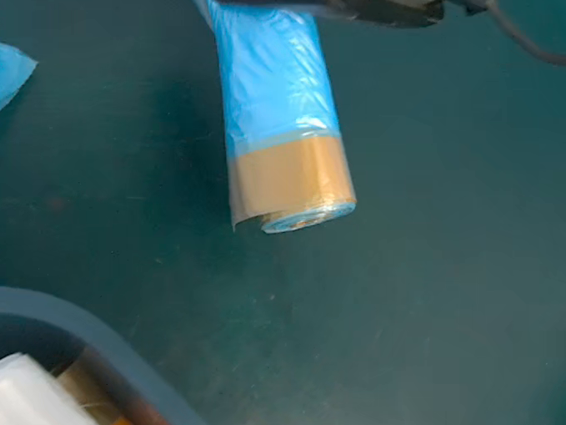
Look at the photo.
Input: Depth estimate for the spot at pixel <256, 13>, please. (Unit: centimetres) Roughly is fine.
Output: 22
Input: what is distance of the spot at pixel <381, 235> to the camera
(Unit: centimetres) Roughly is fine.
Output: 32
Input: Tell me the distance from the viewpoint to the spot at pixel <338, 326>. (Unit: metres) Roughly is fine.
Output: 0.30
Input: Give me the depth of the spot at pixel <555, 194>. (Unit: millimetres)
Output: 383
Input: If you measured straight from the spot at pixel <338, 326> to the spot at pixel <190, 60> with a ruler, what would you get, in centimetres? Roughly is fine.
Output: 16
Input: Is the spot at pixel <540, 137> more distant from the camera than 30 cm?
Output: yes
